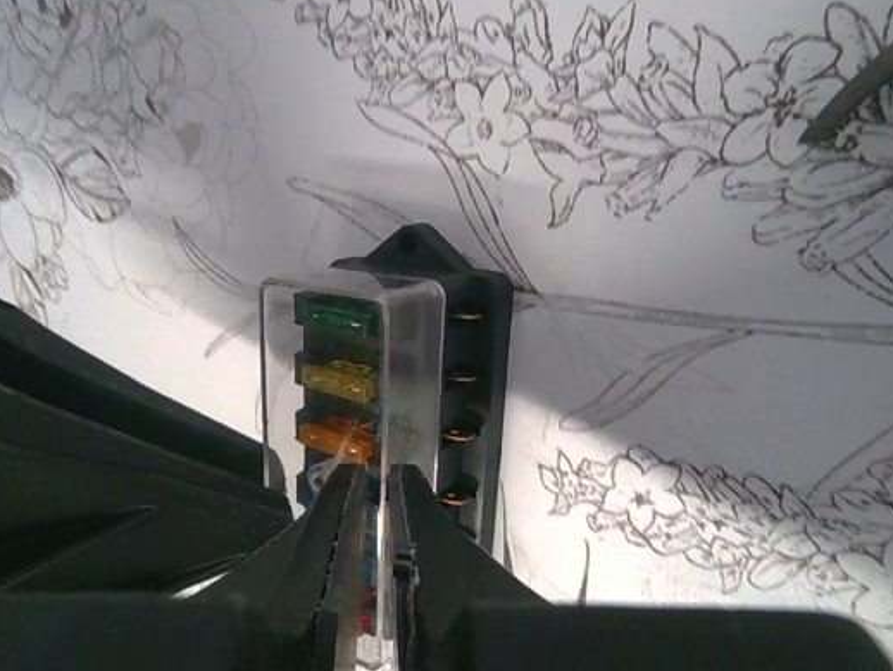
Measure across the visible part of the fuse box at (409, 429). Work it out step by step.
Physical size ≈ 6.0 cm
Opposite edges: (264, 429), (500, 429)
Apparent size = 500 - 264 = 236 px
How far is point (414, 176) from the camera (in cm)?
17.4
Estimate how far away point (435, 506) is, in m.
0.114
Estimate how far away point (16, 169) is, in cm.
28.4
